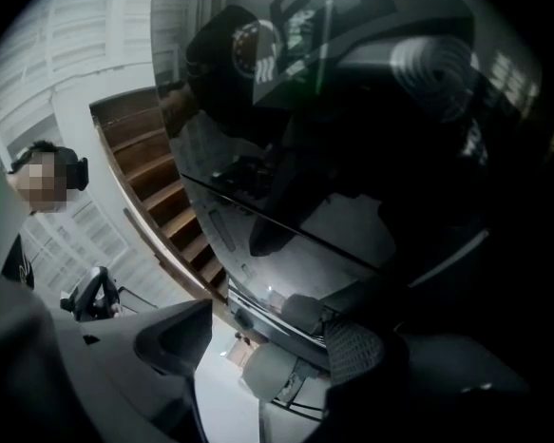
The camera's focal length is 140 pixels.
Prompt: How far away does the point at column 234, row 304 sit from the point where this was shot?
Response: 636mm

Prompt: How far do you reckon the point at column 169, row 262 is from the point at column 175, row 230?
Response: 628mm

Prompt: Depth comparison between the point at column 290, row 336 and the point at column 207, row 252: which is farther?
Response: the point at column 207, row 252

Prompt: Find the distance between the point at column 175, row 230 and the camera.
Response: 1050mm

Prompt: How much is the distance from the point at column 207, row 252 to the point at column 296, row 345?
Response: 1138mm

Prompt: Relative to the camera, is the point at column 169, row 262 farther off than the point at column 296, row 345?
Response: yes

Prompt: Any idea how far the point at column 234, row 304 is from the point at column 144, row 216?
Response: 978mm

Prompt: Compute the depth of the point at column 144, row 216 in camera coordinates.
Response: 880mm

